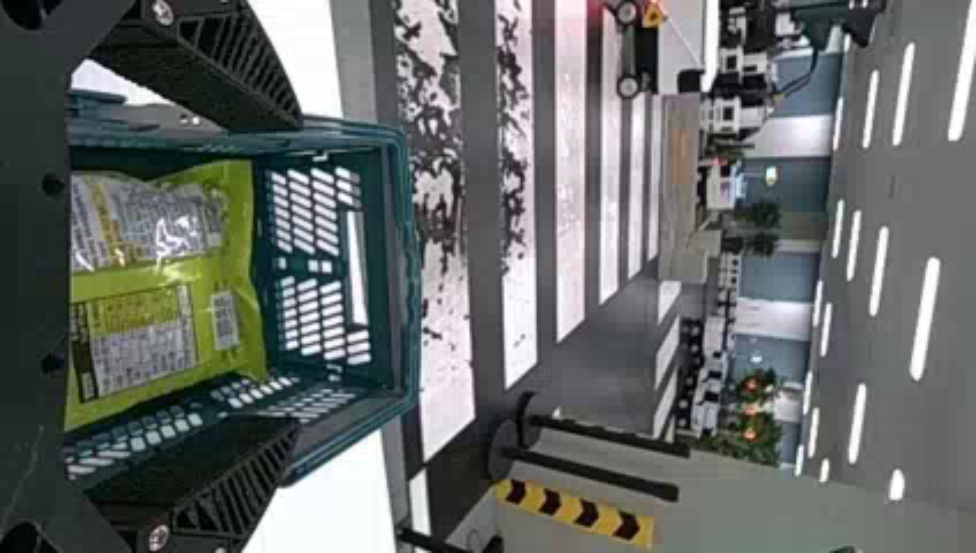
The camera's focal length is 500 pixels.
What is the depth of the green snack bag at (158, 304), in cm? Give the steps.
Real size: about 13.2 cm
Edges: (150, 186), (165, 392)
Size in the image = sqrt((165 - 150)^2 + (392 - 186)^2) = 207 px
Distance from the camera = focal length * real size / size in the image = 500 * 13.2 / 207 = 31.9 cm
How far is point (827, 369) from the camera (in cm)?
981.1
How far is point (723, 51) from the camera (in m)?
7.573
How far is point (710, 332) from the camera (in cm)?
1134.9
